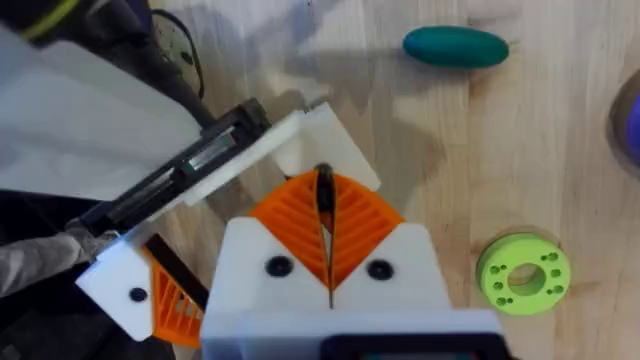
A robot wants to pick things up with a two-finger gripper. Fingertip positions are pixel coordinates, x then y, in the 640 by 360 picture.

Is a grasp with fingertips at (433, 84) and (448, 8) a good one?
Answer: Yes

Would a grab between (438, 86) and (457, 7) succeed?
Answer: Yes

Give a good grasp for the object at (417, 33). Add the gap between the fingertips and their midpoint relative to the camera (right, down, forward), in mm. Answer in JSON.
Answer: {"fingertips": [[448, 79], [456, 15]], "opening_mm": 55, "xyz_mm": [115, -113, 329]}

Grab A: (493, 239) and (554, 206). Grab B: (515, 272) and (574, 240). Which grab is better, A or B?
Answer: B

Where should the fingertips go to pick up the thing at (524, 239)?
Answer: [[476, 298], [515, 272]]

